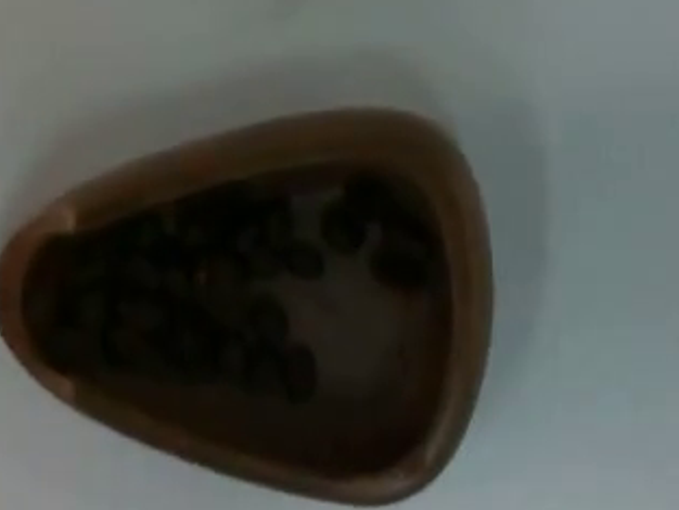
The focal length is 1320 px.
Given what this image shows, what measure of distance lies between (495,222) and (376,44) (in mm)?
43

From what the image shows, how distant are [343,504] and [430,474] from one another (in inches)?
0.70

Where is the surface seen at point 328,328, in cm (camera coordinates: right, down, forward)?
(-0.2, 1.5, 26.5)

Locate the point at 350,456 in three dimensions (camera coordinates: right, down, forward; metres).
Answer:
(0.002, 0.040, 0.258)

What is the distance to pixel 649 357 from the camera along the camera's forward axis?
270 millimetres

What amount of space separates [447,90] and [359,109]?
0.87 inches

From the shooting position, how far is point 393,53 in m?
0.27

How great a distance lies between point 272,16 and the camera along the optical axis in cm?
26.4

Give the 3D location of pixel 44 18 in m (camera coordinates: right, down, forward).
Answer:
(-0.059, -0.047, 0.265)

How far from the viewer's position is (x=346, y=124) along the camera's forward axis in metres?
0.25

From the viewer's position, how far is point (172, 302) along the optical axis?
10.27 inches

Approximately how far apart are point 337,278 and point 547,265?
43 millimetres

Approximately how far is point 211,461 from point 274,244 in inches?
1.74

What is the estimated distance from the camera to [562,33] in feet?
0.86

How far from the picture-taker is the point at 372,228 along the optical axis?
25.8cm

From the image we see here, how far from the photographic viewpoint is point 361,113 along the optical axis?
0.826 feet

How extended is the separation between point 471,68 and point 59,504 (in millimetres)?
124

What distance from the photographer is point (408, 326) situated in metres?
0.26
